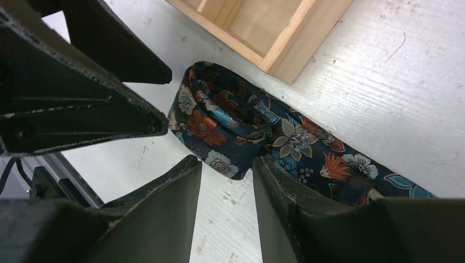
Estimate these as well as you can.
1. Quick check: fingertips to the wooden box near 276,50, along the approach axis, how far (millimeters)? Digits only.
42
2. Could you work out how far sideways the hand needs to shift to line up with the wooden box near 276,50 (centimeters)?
right 3.0
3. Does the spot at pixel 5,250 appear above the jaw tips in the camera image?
no
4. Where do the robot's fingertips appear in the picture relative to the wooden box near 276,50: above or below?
below
